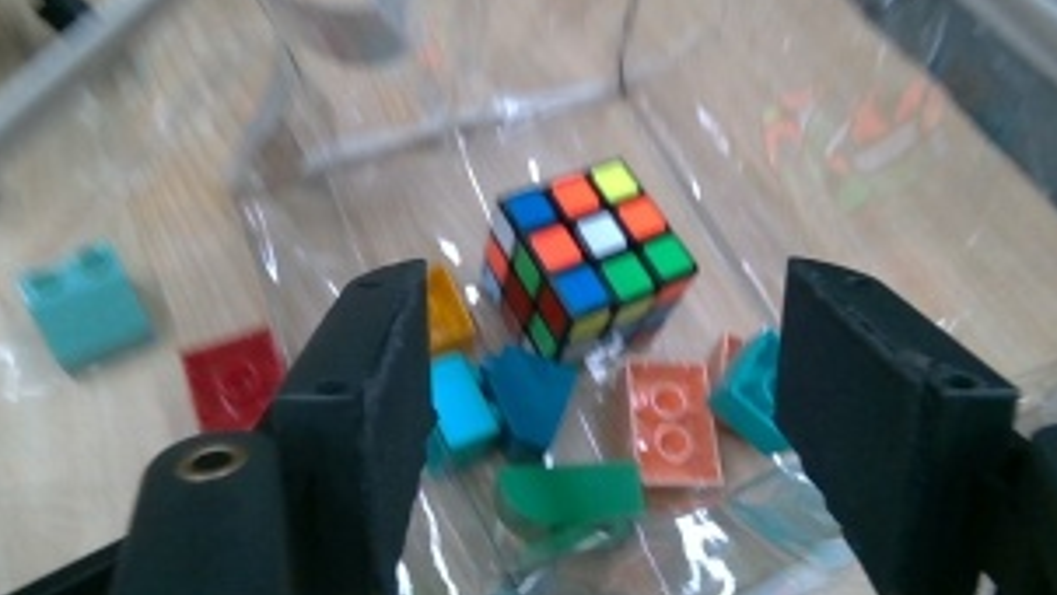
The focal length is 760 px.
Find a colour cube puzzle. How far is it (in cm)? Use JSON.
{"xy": [589, 267], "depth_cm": 26.7}
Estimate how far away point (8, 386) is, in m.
0.269
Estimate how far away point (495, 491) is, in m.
0.277
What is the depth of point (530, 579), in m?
0.264
